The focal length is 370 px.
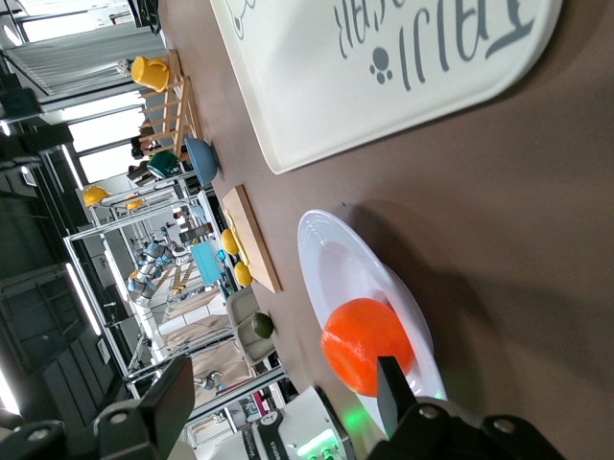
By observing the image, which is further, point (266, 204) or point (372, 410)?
point (266, 204)

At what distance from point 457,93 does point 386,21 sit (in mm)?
59

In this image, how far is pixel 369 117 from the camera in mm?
233

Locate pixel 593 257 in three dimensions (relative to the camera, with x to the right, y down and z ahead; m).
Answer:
(0.105, 0.010, 0.136)

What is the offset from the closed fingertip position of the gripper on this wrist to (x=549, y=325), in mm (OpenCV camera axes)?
(119, -17, 2)

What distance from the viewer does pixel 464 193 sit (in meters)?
0.185

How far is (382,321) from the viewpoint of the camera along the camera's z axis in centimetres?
25.8

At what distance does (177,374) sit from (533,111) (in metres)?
0.164

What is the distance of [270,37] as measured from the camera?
333 millimetres

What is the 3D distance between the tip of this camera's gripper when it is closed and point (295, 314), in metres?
0.583

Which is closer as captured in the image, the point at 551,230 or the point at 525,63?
the point at 525,63

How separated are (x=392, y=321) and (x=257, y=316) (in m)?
0.956

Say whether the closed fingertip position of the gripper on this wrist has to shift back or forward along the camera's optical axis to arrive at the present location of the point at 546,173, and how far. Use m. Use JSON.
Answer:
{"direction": "back", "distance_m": 0.022}

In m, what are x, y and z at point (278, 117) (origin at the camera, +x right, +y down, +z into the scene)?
(-0.032, -0.119, 0.387)

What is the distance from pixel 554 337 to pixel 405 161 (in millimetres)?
118

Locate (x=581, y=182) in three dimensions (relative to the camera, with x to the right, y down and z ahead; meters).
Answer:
(0.097, -0.017, 0.130)

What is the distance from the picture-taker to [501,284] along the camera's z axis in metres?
0.184

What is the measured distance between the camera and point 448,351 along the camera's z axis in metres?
0.252

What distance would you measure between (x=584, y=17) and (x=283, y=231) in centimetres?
48.4

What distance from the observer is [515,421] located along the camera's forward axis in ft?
0.327

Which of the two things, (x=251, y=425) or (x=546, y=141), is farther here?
(x=251, y=425)

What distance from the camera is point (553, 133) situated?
0.134m

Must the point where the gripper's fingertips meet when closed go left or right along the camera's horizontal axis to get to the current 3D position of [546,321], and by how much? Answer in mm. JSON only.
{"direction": "right", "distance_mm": 118}

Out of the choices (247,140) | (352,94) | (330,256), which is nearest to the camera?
(352,94)

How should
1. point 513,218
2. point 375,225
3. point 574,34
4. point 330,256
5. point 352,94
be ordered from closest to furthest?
point 574,34 → point 513,218 → point 352,94 → point 375,225 → point 330,256

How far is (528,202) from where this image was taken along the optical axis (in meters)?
0.154

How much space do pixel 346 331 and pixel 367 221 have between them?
8.7 cm
